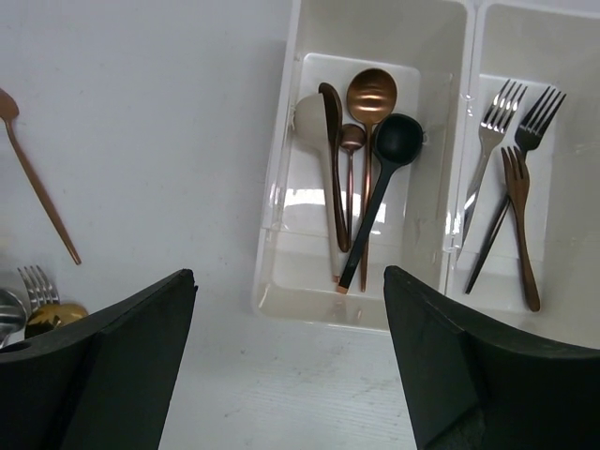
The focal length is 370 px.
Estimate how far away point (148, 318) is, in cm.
10.4
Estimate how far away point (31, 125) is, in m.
0.364
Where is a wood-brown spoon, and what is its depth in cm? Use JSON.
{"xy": [352, 135], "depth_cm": 35.9}
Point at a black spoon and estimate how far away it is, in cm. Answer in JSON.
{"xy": [398, 135], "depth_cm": 34.4}
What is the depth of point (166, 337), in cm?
11.7
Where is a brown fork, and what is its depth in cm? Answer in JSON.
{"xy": [516, 168], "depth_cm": 35.9}
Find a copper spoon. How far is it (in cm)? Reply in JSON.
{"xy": [9, 110], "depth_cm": 36.3}
